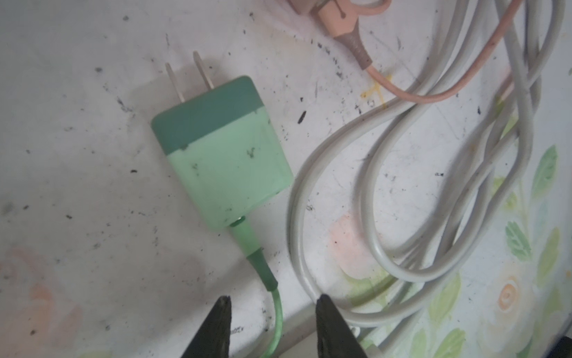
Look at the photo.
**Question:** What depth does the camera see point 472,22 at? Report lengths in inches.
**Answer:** 5.8

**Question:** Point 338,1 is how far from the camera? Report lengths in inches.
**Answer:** 4.4

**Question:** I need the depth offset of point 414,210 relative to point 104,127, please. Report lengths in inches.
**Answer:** 2.7

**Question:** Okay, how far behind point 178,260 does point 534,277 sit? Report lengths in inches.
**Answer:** 4.5

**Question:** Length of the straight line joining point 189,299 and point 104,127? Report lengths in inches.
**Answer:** 3.2

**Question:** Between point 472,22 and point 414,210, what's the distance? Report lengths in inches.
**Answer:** 4.5

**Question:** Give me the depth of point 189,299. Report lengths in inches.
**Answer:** 4.3

